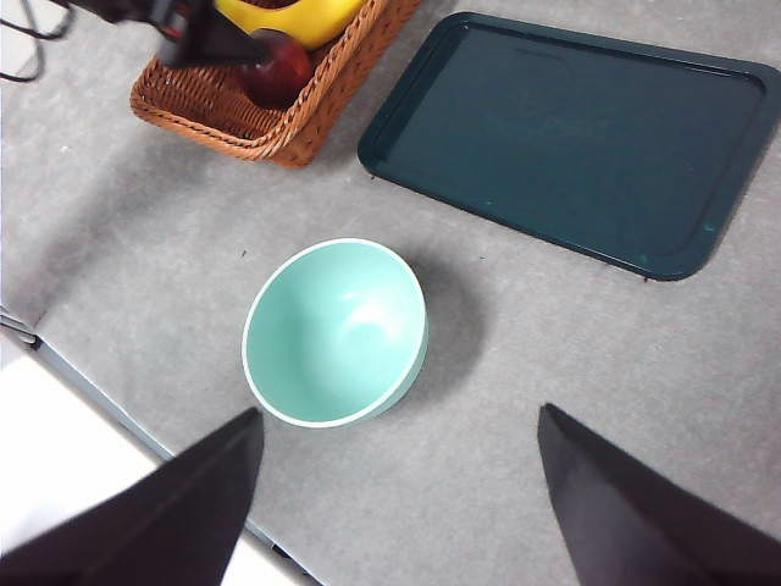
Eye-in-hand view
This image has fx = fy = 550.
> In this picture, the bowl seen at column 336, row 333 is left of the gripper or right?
Relative to the gripper, the bowl seen at column 336, row 333 is on the left.
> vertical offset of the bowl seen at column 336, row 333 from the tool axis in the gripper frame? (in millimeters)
For the arm to point straight at the bowl seen at column 336, row 333, its up/down shift in the gripper's own frame is 93 mm down.
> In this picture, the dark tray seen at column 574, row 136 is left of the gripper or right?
Relative to the gripper, the dark tray seen at column 574, row 136 is on the right.
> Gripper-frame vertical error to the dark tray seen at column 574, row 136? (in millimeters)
The up/down move of the end effector in its own frame that lines it up with the dark tray seen at column 574, row 136 is 34 mm up.
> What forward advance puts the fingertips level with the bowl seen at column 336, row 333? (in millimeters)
For the fingertips to be even with the bowl seen at column 336, row 333, the arm must advance 240 mm.
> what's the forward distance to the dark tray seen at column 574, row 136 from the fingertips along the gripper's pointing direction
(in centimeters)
Counting only the direction the gripper points, the dark tray seen at column 574, row 136 is ahead of the jaw tips by 29.4 cm.
